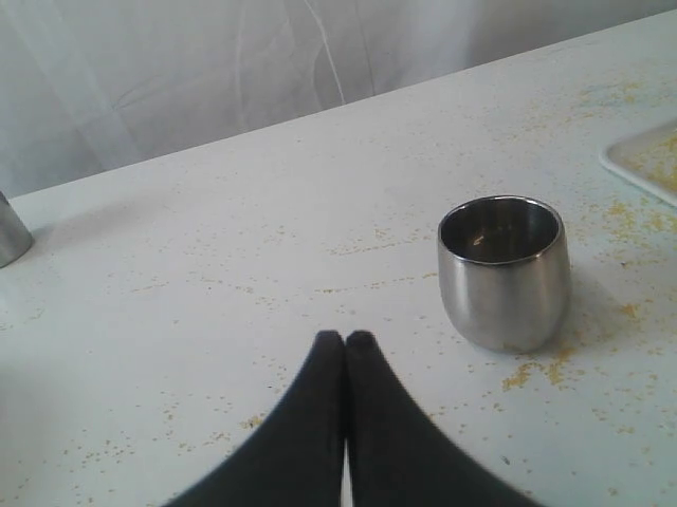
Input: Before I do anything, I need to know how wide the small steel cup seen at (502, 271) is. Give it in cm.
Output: Around 7.0cm.
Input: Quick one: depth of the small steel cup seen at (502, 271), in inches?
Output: Around 10.7in.
